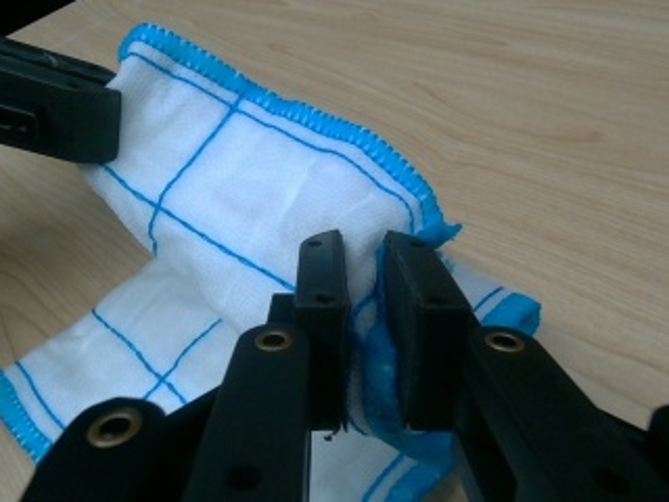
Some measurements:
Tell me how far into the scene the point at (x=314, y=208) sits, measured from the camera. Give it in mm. 100 mm.
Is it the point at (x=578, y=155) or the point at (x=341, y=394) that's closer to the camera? The point at (x=341, y=394).
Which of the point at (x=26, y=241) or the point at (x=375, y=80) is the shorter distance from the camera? The point at (x=26, y=241).
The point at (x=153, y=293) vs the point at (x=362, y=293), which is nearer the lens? The point at (x=362, y=293).
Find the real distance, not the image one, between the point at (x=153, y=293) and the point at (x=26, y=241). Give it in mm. 96 mm.
